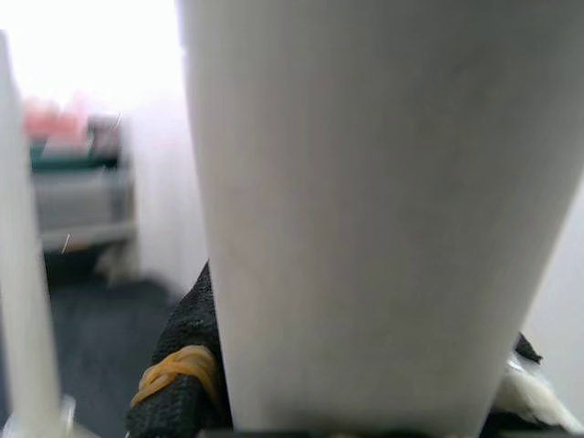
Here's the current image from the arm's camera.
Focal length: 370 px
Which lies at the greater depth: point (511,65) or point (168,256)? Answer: That would be point (168,256).
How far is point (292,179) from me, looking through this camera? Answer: It's roughly 51 mm from the lens.
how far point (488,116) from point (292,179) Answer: The distance is about 27 mm.
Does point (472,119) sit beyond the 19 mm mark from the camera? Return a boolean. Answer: true
